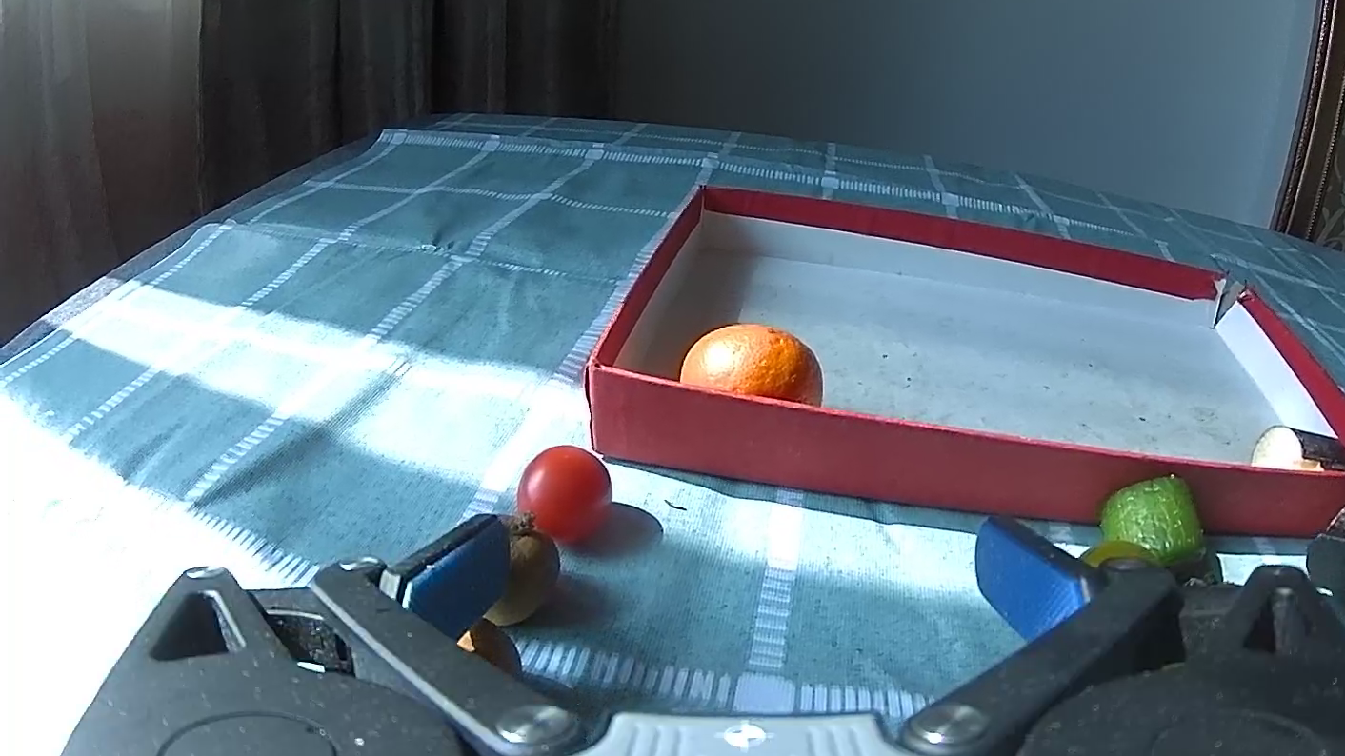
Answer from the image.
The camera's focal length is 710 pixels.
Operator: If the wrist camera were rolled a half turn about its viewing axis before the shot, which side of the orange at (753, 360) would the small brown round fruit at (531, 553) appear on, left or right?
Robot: right
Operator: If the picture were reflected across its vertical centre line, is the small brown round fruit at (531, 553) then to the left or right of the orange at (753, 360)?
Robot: right
